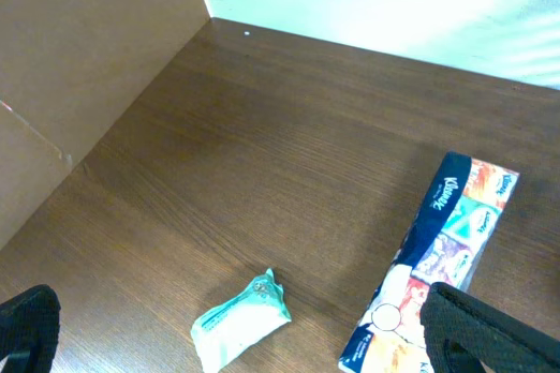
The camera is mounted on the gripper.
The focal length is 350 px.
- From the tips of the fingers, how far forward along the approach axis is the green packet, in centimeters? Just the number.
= 20
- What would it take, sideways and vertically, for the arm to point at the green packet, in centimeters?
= 2 to the left, 23 down
